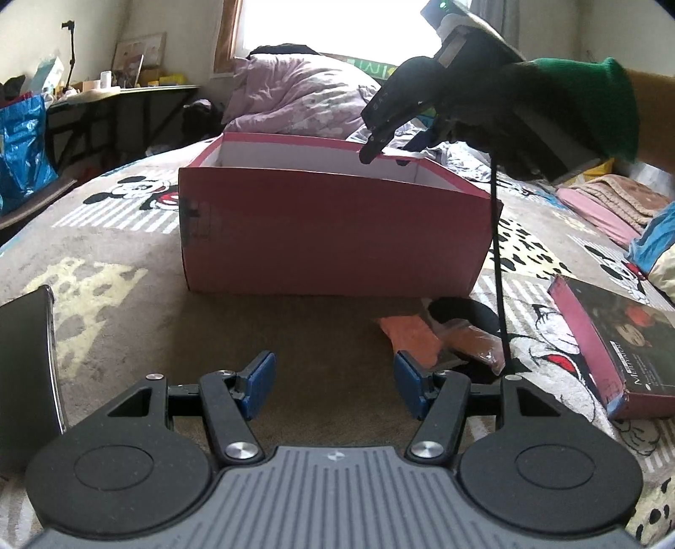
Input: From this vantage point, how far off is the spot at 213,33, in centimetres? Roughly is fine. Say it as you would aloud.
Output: one hundred twenty-nine centimetres
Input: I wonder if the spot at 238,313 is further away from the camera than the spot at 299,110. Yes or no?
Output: no
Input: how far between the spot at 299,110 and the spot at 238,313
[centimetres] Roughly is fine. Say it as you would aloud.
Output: one hundred five centimetres
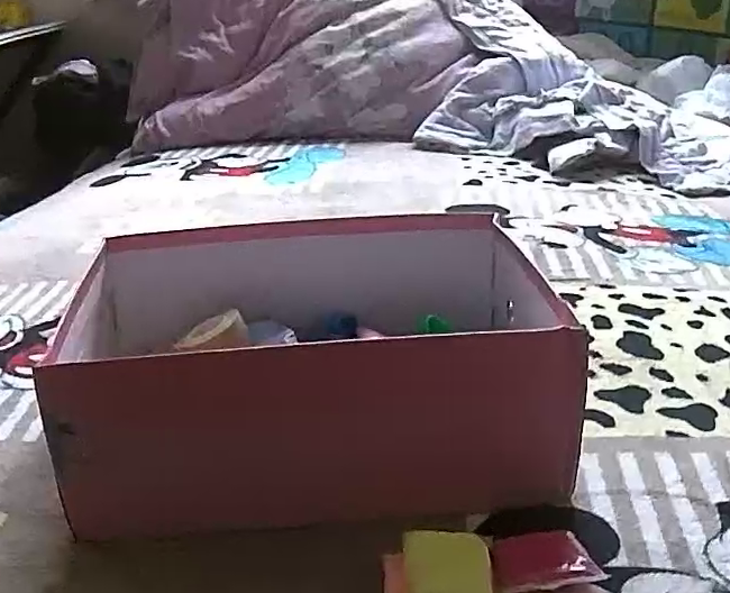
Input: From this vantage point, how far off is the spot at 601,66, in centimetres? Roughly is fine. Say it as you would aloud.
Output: one hundred sixty-seven centimetres
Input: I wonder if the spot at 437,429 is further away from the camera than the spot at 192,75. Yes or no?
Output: no
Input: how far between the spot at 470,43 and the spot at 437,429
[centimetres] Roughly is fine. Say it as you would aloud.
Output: one hundred ten centimetres
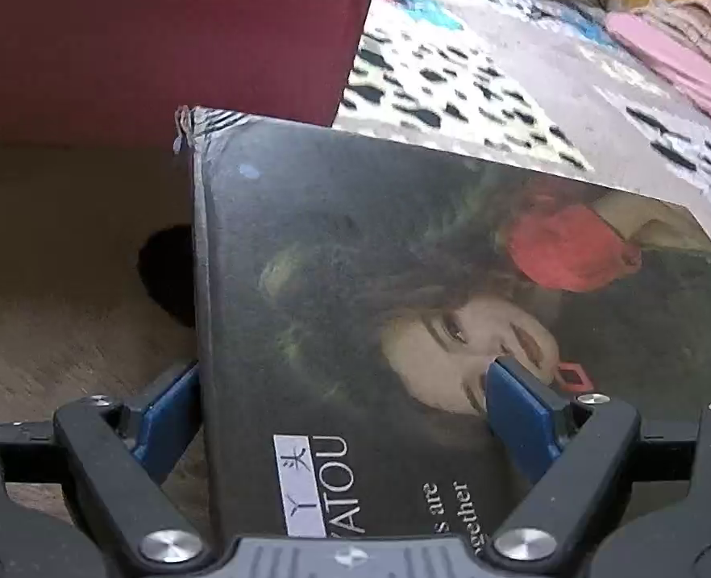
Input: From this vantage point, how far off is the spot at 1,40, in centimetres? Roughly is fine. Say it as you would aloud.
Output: twenty-three centimetres
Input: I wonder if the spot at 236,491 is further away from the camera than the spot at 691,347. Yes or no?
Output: no
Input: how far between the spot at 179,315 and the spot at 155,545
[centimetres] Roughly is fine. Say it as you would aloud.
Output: seventeen centimetres
